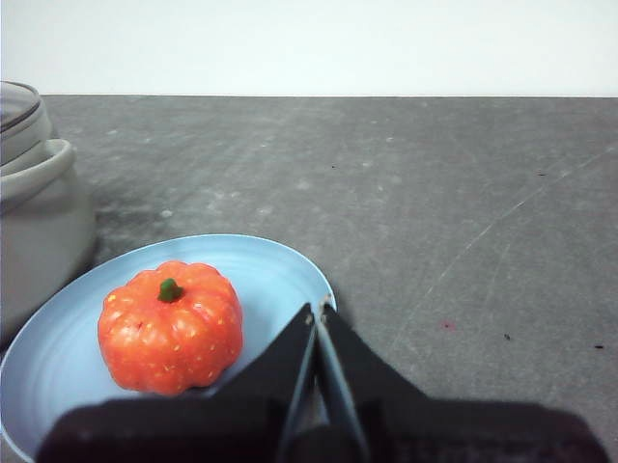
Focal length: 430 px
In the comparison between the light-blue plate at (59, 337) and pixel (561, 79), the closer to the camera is the light-blue plate at (59, 337).
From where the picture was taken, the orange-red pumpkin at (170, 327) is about 230 millimeters away.
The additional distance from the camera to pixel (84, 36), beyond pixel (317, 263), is 458 millimeters.
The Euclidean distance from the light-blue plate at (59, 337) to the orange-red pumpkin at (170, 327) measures 115 millimeters.
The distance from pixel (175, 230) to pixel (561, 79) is 618 millimeters.
